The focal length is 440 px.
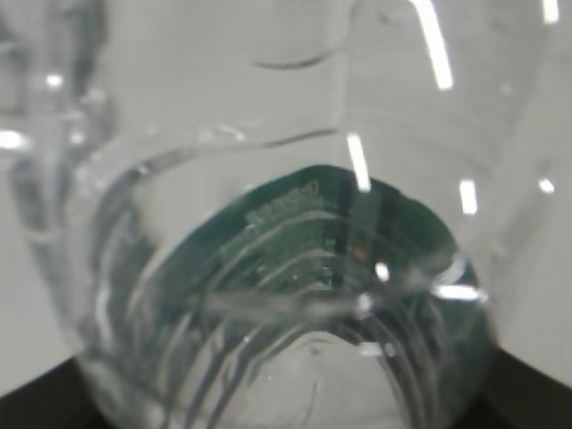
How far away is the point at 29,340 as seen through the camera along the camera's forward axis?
308 millimetres

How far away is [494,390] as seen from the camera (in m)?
0.067

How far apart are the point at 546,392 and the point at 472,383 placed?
0.010 meters

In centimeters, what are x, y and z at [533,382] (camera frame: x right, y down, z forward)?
(3.8, 2.9, 6.9)

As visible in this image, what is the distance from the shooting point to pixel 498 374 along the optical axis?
71mm

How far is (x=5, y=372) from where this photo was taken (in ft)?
1.011

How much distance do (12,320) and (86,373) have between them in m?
0.287

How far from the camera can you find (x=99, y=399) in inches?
2.64

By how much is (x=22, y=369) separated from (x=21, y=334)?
25 mm

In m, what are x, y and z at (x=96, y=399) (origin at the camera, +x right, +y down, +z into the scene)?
(-0.029, 0.030, 0.066)

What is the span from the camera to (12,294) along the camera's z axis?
1.018 feet

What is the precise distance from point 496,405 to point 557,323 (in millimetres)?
269

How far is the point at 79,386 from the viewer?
70mm

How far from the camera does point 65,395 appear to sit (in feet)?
0.220
